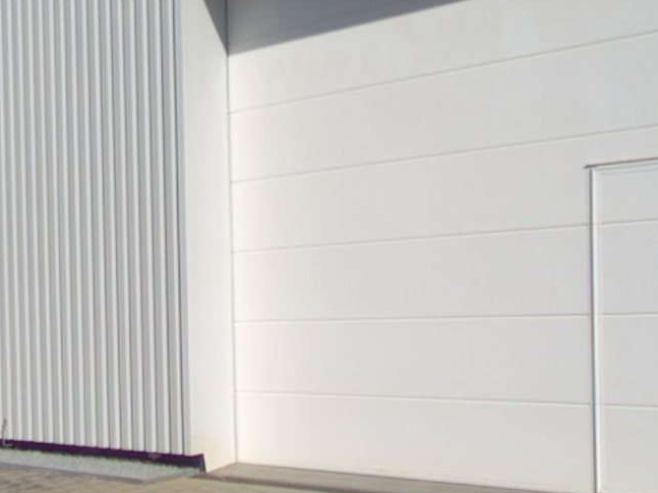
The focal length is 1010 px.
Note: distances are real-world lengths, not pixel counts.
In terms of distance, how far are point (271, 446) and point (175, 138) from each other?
2.71 meters

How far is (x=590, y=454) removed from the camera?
24.0ft

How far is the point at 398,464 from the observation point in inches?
320

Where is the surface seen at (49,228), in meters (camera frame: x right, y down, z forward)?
(-2.66, -0.19, 9.41)

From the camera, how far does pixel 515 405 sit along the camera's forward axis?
7.63 meters

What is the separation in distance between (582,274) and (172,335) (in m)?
3.30

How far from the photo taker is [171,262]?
8.58 meters

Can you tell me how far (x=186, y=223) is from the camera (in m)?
8.54

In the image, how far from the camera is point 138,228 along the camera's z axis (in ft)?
28.8

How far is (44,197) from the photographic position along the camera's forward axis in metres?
9.43

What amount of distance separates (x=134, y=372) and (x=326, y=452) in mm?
1805

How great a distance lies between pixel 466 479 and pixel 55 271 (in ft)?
13.6

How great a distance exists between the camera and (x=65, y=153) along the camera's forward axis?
30.6 feet

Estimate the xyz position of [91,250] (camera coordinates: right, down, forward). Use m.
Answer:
(-2.18, 0.02, 9.10)

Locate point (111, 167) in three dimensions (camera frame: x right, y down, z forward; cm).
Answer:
(-195, -70, 899)

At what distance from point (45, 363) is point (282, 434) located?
7.99ft

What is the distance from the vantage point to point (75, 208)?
918cm

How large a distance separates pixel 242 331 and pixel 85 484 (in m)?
1.92
